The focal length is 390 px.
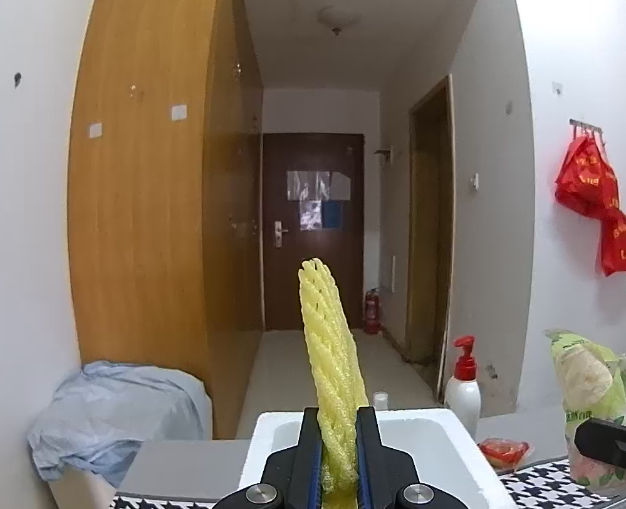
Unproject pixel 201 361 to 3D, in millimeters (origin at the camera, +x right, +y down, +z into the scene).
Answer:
(-441, 405, 1422)

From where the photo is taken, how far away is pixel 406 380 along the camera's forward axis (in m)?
2.62

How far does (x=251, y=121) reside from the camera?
301.7cm

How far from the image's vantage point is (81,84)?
1.31 metres

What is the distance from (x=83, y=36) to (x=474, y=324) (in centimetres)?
237.2

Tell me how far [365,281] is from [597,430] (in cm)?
394.8

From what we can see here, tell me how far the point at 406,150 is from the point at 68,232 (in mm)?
2543

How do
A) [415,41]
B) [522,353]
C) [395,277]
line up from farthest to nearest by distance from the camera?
[395,277] > [415,41] > [522,353]

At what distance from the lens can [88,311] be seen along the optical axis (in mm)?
1383

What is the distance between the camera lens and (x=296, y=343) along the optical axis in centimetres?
355.5

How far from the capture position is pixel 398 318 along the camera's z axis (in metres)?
3.24

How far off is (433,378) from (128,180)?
226.1 cm

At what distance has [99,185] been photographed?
134.9cm

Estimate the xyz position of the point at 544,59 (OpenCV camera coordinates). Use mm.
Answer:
(960, -894, 1299)

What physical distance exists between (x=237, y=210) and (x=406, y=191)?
142.9 centimetres

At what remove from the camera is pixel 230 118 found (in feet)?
6.41

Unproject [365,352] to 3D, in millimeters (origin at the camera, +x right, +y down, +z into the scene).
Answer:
(451, 847, 3245)

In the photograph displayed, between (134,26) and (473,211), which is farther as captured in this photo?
(473,211)

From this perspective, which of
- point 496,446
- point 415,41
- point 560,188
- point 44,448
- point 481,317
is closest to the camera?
point 496,446

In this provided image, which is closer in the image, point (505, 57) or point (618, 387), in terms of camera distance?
point (618, 387)

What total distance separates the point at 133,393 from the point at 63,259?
0.61 meters

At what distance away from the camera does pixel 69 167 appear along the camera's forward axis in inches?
52.55

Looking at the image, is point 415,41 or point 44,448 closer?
point 44,448
